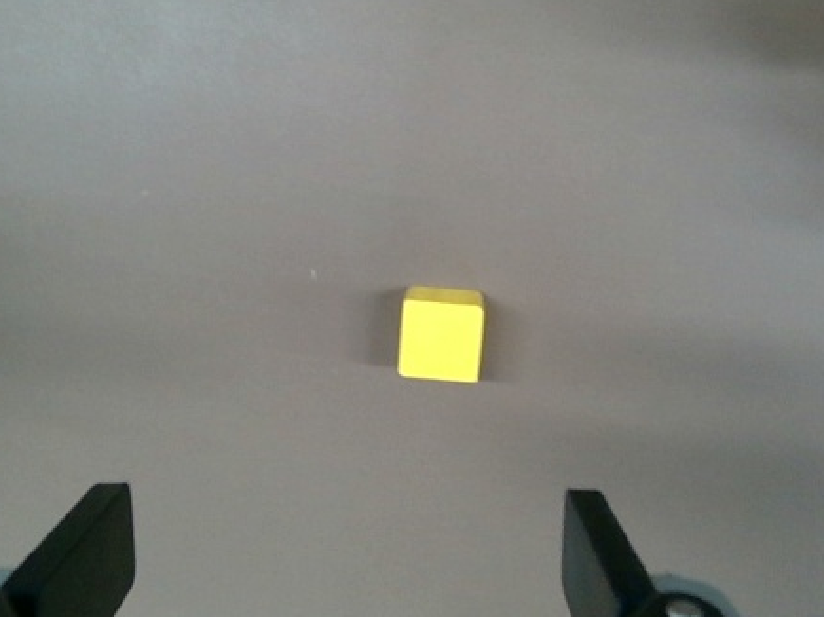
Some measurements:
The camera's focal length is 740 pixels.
claw tip to the yellow block seen at column 443, row 317 distance ... 11.3 in
